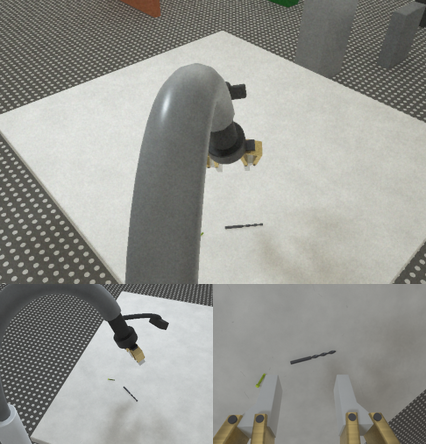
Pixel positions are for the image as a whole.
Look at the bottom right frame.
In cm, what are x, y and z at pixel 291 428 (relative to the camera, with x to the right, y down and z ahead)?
(-5.7, 13.3, 31.6)

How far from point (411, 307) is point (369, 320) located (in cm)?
7.9

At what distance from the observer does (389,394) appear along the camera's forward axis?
1.106 ft

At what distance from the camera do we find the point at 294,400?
28.9cm

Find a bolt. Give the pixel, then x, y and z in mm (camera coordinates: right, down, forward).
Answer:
(261,379), at (-96, 26, 253)

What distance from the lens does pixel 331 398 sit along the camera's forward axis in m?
0.306

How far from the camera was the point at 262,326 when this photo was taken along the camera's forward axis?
22.4 cm

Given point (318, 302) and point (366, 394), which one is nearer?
point (318, 302)

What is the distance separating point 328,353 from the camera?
0.260m

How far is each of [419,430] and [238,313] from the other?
183.1cm

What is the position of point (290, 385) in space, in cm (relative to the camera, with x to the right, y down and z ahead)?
(-5.2, 3.8, 27.4)

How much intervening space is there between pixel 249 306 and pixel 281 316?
0.145ft

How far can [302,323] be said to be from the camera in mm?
235

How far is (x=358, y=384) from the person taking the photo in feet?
1.009

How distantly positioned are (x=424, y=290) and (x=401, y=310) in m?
0.048

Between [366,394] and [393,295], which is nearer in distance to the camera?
[393,295]

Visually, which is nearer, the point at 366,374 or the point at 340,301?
the point at 340,301

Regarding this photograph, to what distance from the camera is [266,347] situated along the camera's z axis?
238mm
